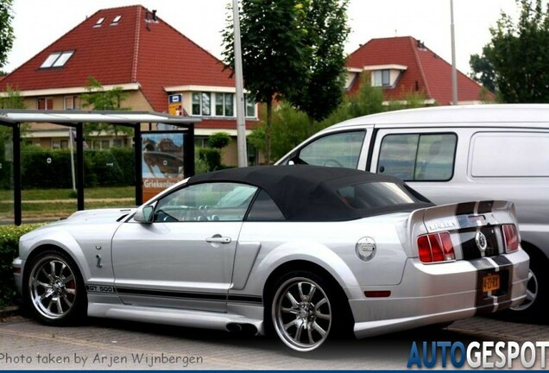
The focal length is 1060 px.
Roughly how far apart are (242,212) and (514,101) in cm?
2211

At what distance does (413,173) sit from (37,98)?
57.9m

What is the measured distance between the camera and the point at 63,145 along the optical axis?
63.0 m

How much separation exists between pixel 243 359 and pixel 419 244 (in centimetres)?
162

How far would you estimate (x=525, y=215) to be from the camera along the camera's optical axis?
10188 millimetres

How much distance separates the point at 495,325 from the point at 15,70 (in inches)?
2440

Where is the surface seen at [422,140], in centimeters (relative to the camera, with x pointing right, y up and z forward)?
(155, 48, 1107)

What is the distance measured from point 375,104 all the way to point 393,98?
672 cm

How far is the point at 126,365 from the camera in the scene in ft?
26.1

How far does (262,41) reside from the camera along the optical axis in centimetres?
2453

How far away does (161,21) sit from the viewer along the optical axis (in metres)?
65.8

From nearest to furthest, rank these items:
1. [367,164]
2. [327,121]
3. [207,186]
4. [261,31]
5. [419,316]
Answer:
1. [419,316]
2. [207,186]
3. [367,164]
4. [261,31]
5. [327,121]

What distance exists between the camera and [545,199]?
1007 centimetres

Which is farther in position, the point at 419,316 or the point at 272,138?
the point at 272,138

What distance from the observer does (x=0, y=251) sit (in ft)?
34.9

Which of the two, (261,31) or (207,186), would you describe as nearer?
(207,186)

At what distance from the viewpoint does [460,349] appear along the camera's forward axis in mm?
8562

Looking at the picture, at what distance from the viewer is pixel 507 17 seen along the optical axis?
3092 centimetres

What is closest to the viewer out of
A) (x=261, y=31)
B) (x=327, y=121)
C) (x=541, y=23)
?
(x=261, y=31)

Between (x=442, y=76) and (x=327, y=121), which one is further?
(x=442, y=76)

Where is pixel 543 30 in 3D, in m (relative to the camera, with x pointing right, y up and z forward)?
(7.71, 4.47, 30.31)

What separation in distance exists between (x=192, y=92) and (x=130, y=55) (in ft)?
16.1

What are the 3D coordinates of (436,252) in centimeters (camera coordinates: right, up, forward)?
(123, -50, 802)
